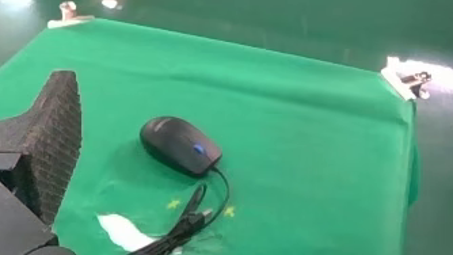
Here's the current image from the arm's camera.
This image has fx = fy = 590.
From the viewpoint of this photo, the mouse at (175, 143) is 706 mm away.
Tip to tip, the mouse at (175, 143) measures about 97 mm.
The width of the mouse at (175, 143) is 59 mm.
